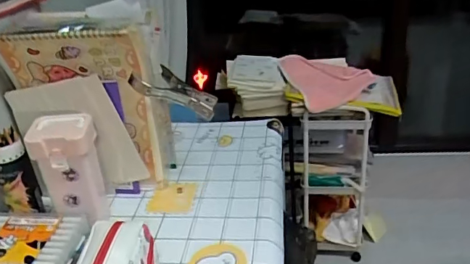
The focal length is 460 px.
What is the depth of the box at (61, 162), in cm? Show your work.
Opposite edges: (72, 113), (92, 224)
Actual span ≈ 16.1 cm
Span in pixels = √((92 − 72)² + (224 − 113)²) = 113 px
Distance = focal length × actual span / span in pixels = 460 × 16.1 / 113 = 65.5 cm
